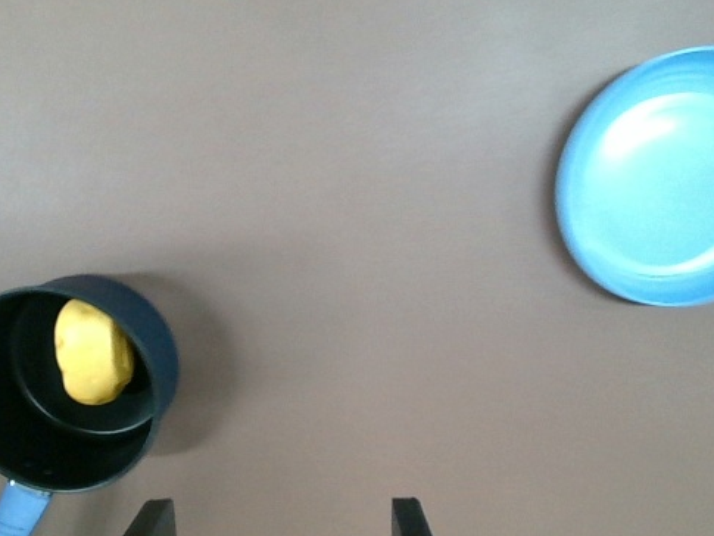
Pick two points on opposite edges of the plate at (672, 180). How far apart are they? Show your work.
True size: about 19.6 cm
Opposite edges: (672, 53), (672, 305)
Apparent size = 305 - 53 = 252 px
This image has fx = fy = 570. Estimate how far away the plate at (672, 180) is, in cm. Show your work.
Distance = focal length * true size / apparent size = 570 * 19.6 / 252 = 44.3 cm
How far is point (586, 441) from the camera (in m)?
0.519
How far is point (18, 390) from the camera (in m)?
0.514
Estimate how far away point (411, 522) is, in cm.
13.9
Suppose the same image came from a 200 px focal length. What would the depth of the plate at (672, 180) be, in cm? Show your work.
Distance = focal length * true size / apparent size = 200 * 19.6 / 252 = 15.6 cm
